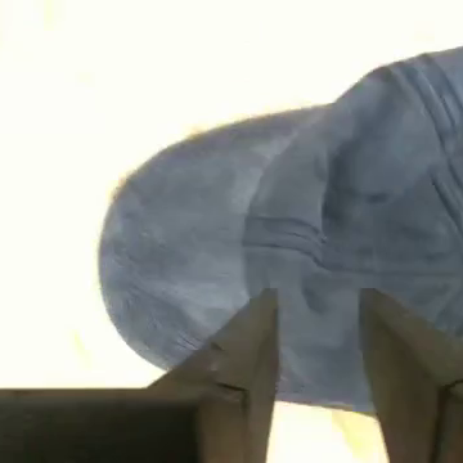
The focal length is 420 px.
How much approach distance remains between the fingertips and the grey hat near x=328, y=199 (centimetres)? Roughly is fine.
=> approximately 10 centimetres
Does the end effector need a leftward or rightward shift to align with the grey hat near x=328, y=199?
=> right
